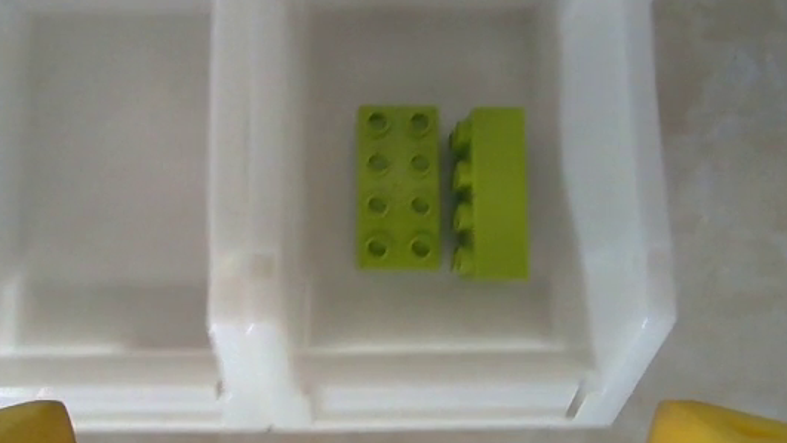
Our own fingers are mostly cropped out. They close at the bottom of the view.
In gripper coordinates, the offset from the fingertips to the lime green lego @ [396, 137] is 1 in to the right, 0 in up and 6 in forward.
